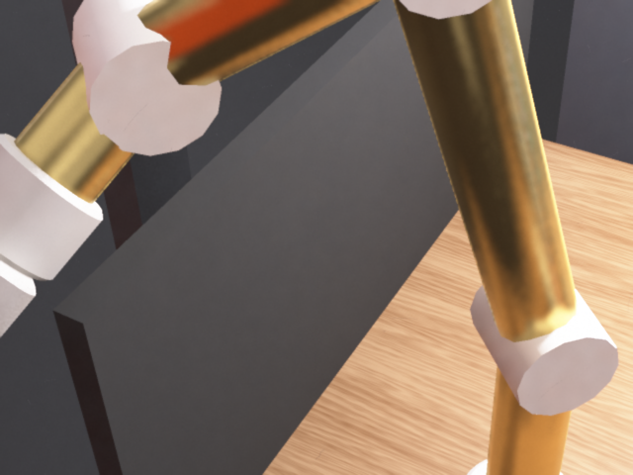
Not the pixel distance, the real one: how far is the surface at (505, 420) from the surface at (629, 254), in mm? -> Roughly 367 millimetres.
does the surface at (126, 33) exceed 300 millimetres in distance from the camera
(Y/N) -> Y.
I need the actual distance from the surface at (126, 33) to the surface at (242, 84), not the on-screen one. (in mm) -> Roughly 2361 millimetres.
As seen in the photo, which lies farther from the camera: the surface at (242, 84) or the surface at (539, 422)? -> The surface at (242, 84).
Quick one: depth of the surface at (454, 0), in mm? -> Roughly 423 millimetres.
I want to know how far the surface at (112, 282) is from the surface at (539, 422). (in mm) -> Roughly 270 millimetres.
